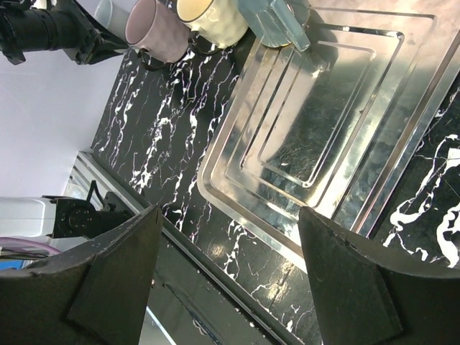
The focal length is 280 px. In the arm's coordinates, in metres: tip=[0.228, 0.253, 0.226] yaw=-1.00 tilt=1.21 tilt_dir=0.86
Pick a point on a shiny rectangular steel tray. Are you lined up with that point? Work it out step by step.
Shiny rectangular steel tray: at (323, 127)
Where the gripper would land, going straight down: (348, 227)
Error right in the picture ≈ -0.015 m
Error up in the picture ≈ 0.120 m
Picture right, in the arm's axes = (cos(yaw), sin(yaw)) = (cos(-1.00), sin(-1.00)) = (0.540, -0.841)
Picture up, in the arm's axes = (-sin(yaw), cos(yaw)) = (0.841, 0.540)
Move = error right × picture right + error up × picture up = -0.015 × (0.540, -0.841) + 0.120 × (0.841, 0.540) = (0.093, 0.077) m
Target = tip + move = (0.228, 0.253) + (0.093, 0.077) = (0.321, 0.330) m
Length of the move = √(0.093² + 0.077²) = 0.121 m
Lined up (within 0.02 m)? 0.121 ≥ 0.02, so no
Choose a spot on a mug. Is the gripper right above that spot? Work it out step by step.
Mug: at (214, 19)
Where the gripper would land, going straight down: (348, 227)
Error right in the picture ≈ -0.129 m
Error up in the picture ≈ 0.292 m
Picture right, in the arm's axes = (cos(yaw), sin(yaw)) = (cos(-1.00), sin(-1.00)) = (0.540, -0.841)
Picture up, in the arm's axes = (-sin(yaw), cos(yaw)) = (0.841, 0.540)
Move = error right × picture right + error up × picture up = -0.129 × (0.540, -0.841) + 0.292 × (0.841, 0.540) = (0.176, 0.266) m
Target = tip + move = (0.228, 0.253) + (0.176, 0.266) = (0.404, 0.519) m
Length of the move = √(0.176² + 0.266²) = 0.319 m
Lined up (within 0.02 m)? 0.319 ≥ 0.02, so no
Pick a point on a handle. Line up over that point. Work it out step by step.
Handle: at (295, 30)
Where the gripper would land, going straight down: (348, 227)
Error right in the picture ≈ -0.019 m
Error up in the picture ≈ 0.225 m
Picture right, in the arm's axes = (cos(yaw), sin(yaw)) = (cos(-1.00), sin(-1.00)) = (0.540, -0.841)
Picture up, in the arm's axes = (-sin(yaw), cos(yaw)) = (0.841, 0.540)
Move = error right × picture right + error up × picture up = -0.019 × (0.540, -0.841) + 0.225 × (0.841, 0.540) = (0.179, 0.137) m
Target = tip + move = (0.228, 0.253) + (0.179, 0.137) = (0.407, 0.390) m
Length of the move = √(0.179² + 0.137²) = 0.225 m
Lined up to begin with (within 0.02 m)? 0.225 ≥ 0.02, so no
